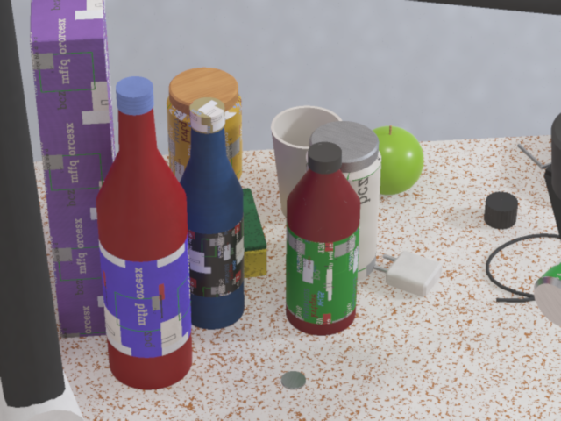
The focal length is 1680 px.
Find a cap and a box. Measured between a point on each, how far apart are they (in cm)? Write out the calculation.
Cap: at (500, 210), depth ≈ 166.7 cm
Box: at (74, 149), depth ≈ 142.0 cm
Offset across the image ≈ 39.6 cm
Depth offset = 166.7 − 142.0 = 24.7 cm
Total distance = √(offset across the image² + depth offset²) = √(39.6² + 24.7²) = 46.7 cm
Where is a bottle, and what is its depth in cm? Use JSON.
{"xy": [213, 221], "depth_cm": 148.3}
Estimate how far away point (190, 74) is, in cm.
169.1
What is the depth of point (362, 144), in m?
1.537
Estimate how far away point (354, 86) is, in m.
2.111
